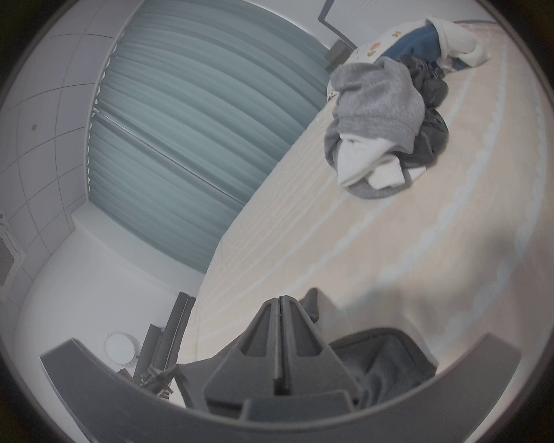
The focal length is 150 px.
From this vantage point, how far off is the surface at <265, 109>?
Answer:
1.133 meters.
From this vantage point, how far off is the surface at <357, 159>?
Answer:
0.161 meters.
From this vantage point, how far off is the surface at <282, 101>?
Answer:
1.098 meters.
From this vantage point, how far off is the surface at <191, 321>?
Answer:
0.749 meters.
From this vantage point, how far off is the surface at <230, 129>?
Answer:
1.210 meters.
